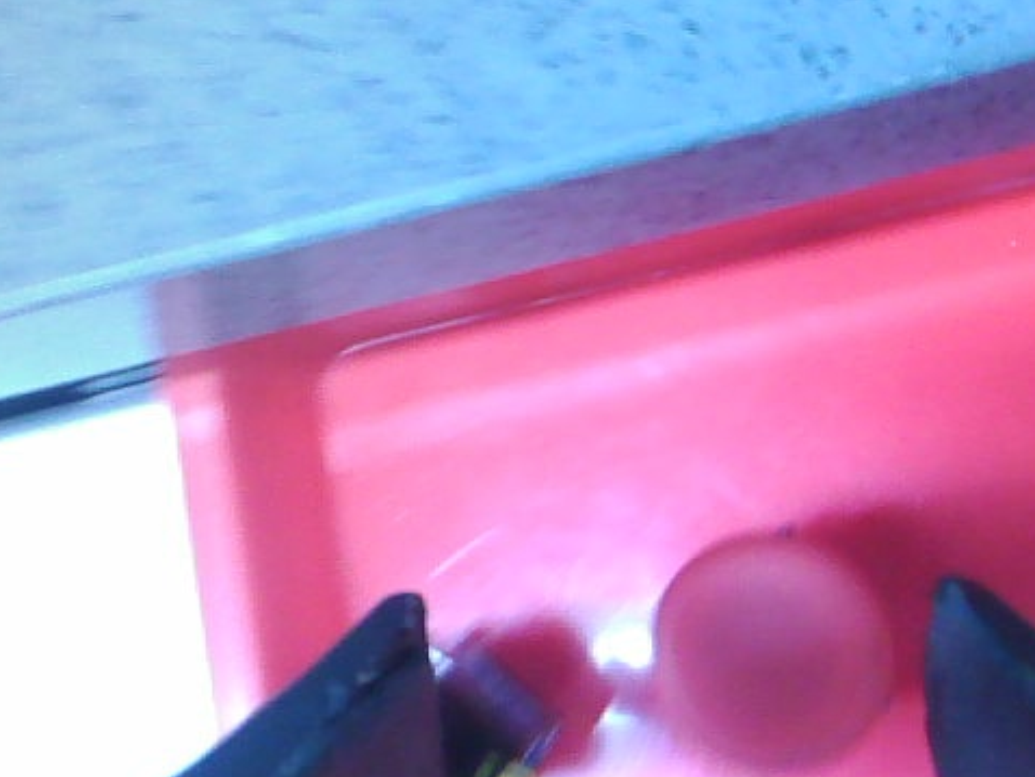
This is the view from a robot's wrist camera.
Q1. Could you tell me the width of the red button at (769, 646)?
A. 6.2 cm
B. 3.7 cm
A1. B. 3.7 cm

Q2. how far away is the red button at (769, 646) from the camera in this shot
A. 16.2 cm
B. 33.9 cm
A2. A. 16.2 cm

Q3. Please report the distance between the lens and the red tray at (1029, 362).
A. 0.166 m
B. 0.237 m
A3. B. 0.237 m

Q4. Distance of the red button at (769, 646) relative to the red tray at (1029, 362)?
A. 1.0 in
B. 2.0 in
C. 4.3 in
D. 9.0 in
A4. C. 4.3 in

